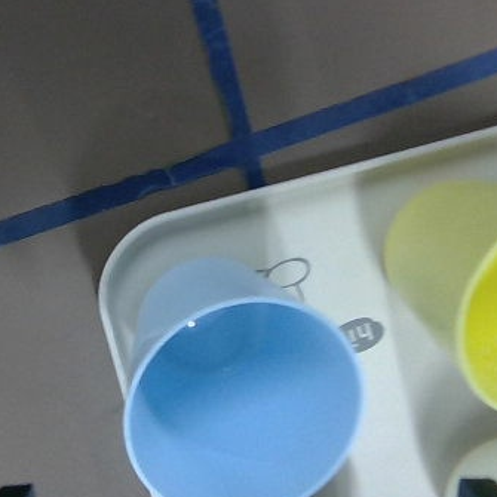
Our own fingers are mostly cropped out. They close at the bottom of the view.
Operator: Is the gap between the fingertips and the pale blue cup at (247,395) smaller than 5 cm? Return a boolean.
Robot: False
